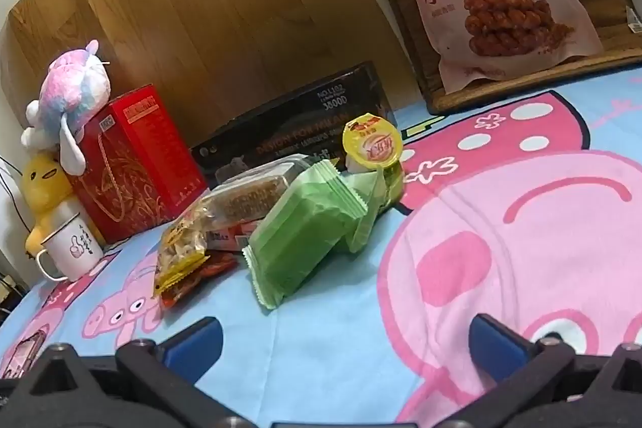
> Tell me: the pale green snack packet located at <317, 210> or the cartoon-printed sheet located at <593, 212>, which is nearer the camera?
The cartoon-printed sheet is nearer the lens.
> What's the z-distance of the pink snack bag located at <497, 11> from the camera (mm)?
The pink snack bag located at <497, 11> sits about 344mm away.
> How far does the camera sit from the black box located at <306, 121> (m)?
The depth is 0.342m.
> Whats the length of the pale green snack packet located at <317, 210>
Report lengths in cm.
Probably 8.2cm.
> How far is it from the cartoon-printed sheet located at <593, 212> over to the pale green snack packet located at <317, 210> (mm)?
Approximately 151mm.
